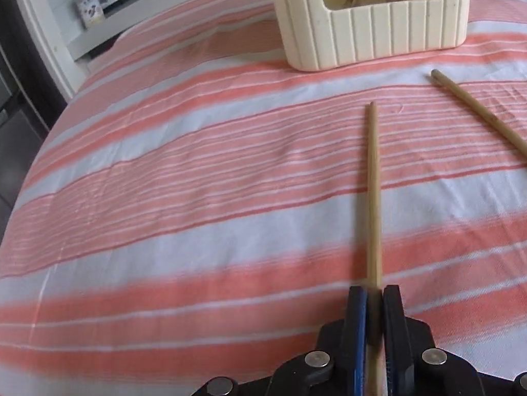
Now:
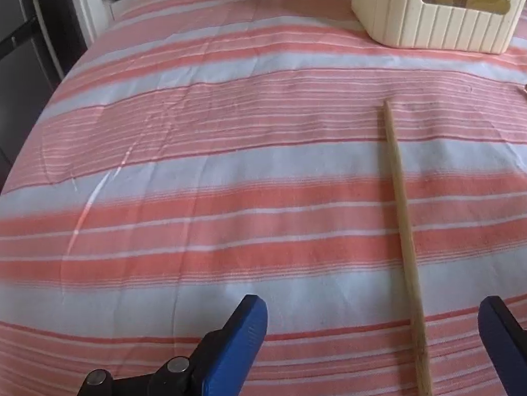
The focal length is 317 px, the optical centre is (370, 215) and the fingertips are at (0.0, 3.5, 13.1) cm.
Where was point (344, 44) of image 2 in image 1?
[257, 83]
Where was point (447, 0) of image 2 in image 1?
out of view
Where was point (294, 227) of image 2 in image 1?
[168, 332]
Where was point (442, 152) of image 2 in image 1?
[336, 216]
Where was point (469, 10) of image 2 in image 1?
[395, 3]
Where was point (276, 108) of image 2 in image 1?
[169, 186]
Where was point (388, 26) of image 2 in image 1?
[300, 49]
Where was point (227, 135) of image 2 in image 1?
[127, 225]
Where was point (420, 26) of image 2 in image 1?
[337, 39]
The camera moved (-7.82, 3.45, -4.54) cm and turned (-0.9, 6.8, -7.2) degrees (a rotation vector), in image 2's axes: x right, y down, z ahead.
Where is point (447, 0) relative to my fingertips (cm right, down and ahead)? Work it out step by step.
Match in image 1: out of view, so can't triangulate
Estimated depth: about 23.0 cm
Right of the camera: about 6.8 cm
Down from the camera: about -19.2 cm
From the fingertips = (right, down, depth) - fingertips = (6.8, -19.2, 23.0) - (0.0, 3.5, 13.1) = (6.8, -22.7, 9.9) cm
Between the fingers? no
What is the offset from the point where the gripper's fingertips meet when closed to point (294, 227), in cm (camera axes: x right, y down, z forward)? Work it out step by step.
Match in image 1: (168, 332)
Lens distortion: too large to triangulate
Estimated depth: about 15.3 cm
Right of the camera = (x - centre x) * depth / focal length = (294 - 370) * 15.3 / 317 = -3.7 cm
Down from the camera = (y - centre y) * depth / focal length = (227 - 215) * 15.3 / 317 = 0.6 cm
From the fingertips = (right, down, depth) - fingertips = (-3.7, 0.6, 15.3) - (0.0, 3.5, 13.1) = (-3.7, -2.9, 2.2) cm
Between the fingers? no
